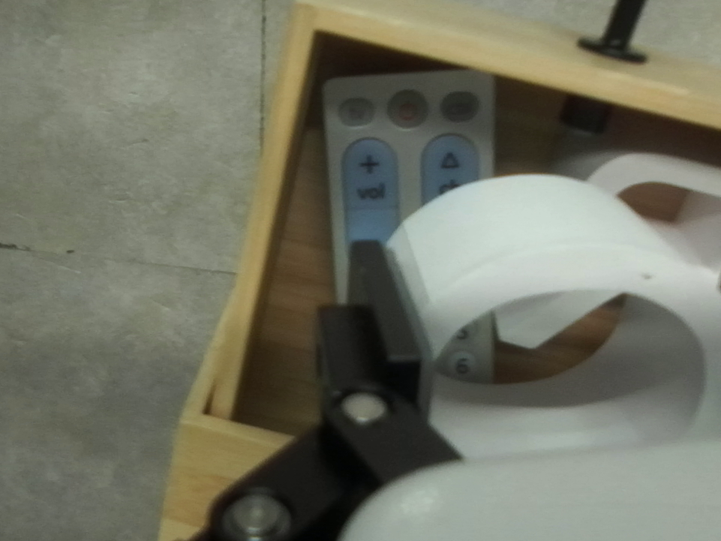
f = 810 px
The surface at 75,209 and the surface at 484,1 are 208 millimeters apart.
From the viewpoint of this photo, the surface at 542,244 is 147 millimeters away.
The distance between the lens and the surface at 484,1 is 323 millimeters.
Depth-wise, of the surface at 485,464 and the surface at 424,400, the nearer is the surface at 485,464.
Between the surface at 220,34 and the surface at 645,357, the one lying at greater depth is the surface at 220,34.
